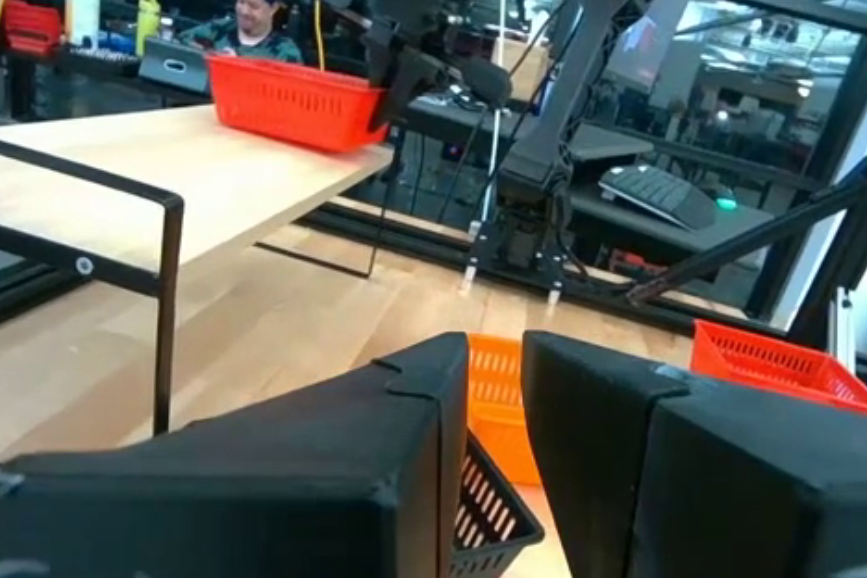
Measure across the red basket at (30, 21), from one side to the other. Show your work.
True size ≈ 15.9 cm
Edge pixels: (25, 50), (36, 5)
Size in pixels = √((36 - 25)² + (50 - 5)²) = 46 px
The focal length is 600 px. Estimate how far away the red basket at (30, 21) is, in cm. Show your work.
Distance from the camera = focal length · true size / size in pixels = 600 · 15.9 / 46 = 207.4 cm
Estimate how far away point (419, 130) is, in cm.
109.7
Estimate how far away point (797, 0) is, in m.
2.36
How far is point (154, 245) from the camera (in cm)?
27.2
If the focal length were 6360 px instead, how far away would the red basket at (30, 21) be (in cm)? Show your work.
Distance from the camera = focal length · true size / size in pixels = 6360 · 15.9 / 46 = 2198.3 cm
